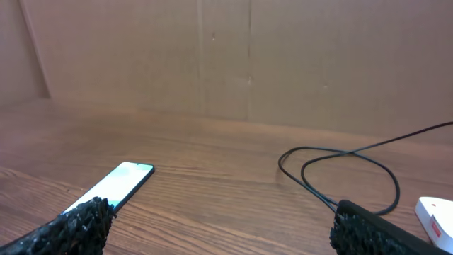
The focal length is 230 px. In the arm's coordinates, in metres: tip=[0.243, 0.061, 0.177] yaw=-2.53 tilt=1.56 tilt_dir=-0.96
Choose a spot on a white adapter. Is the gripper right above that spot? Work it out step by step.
White adapter: pixel (433, 208)
Where the gripper would land: below the picture
Error right in the picture ≈ 0.273 m
Error up in the picture ≈ 0.160 m
Picture right, in the arm's axes = (cos(yaw), sin(yaw)) = (cos(-2.53), sin(-2.53)) = (-0.819, -0.574)
Picture up, in the arm's axes = (-sin(yaw), cos(yaw)) = (0.574, -0.819)
Move = error right · picture right + error up · picture up = 0.273 · (-0.819, -0.574) + 0.160 · (0.574, -0.819) = (-0.132, -0.288) m
Target = tip + move = (0.243, 0.061) + (-0.132, -0.288) = (0.111, -0.227) m
Distance to move = √((-0.132)² + (-0.288)²) = 0.317 m
Lined up (within 0.02 m)? 0.317 ≥ 0.02, so no
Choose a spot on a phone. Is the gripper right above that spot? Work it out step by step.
Phone: pixel (117, 187)
Where the gripper would land: below the picture
Error right in the picture ≈ -0.189 m
Error up in the picture ≈ 0.237 m
Picture right, in the arm's axes = (cos(yaw), sin(yaw)) = (cos(-2.53), sin(-2.53)) = (-0.819, -0.574)
Picture up, in the arm's axes = (-sin(yaw), cos(yaw)) = (0.574, -0.819)
Move = error right · picture right + error up · picture up = -0.189 · (-0.819, -0.574) + 0.237 · (0.574, -0.819) = (0.291, -0.086) m
Target = tip + move = (0.243, 0.061) + (0.291, -0.086) = (0.534, -0.025) m
Distance to move = √(0.291² + (-0.086)²) = 0.303 m
Lined up (within 0.02 m)? 0.303 ≥ 0.02, so no
